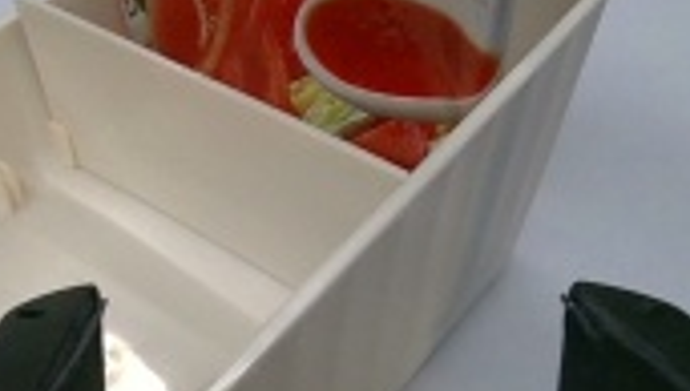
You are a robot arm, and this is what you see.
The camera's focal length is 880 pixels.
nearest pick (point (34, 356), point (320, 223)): point (34, 356)
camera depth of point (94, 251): 23.9 cm
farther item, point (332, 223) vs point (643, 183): point (643, 183)
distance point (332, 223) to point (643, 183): 11.7 cm
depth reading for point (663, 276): 24.7 cm
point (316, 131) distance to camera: 18.8 cm
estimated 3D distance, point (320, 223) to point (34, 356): 12.8 cm
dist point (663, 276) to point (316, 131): 11.6 cm
